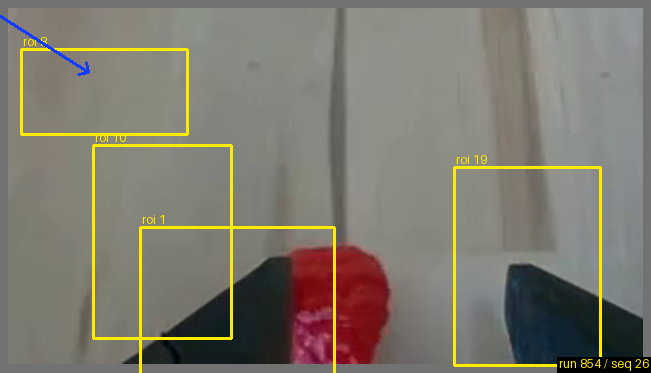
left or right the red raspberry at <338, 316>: left
